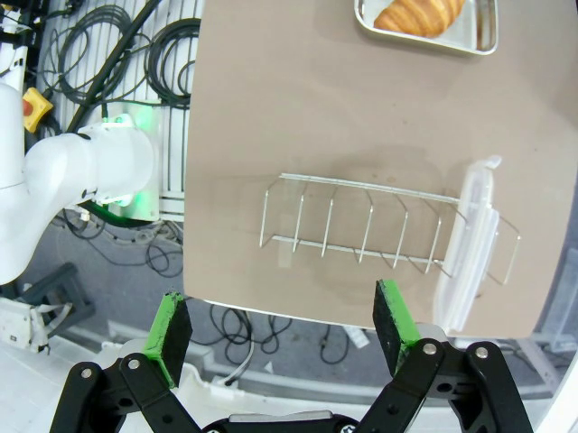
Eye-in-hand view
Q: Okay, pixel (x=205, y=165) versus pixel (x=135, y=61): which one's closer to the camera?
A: pixel (x=205, y=165)
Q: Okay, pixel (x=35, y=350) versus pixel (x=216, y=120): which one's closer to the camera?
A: pixel (x=216, y=120)
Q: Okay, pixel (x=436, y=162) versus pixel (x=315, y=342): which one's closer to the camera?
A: pixel (x=436, y=162)
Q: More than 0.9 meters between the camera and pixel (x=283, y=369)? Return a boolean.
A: true
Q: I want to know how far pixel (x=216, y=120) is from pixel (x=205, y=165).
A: roughly 0.065 meters
